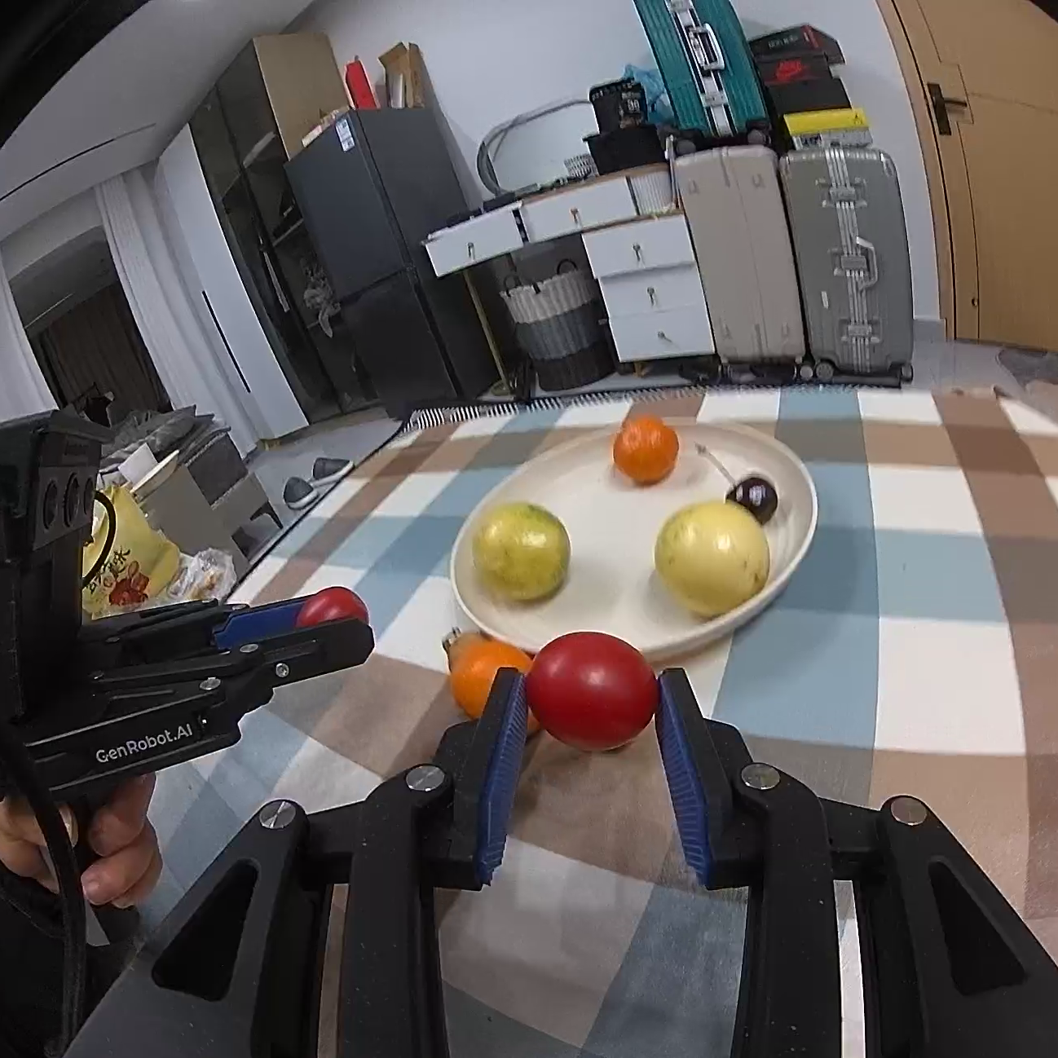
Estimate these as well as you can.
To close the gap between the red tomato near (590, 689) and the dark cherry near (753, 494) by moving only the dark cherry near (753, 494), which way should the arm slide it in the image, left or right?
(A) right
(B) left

B

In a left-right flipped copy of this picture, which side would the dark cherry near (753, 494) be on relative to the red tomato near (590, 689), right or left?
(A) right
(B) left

B

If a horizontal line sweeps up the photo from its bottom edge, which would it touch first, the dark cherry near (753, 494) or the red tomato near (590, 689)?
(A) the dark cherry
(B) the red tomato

B

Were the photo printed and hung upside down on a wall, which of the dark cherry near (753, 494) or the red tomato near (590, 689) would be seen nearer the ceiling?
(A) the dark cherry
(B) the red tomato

B

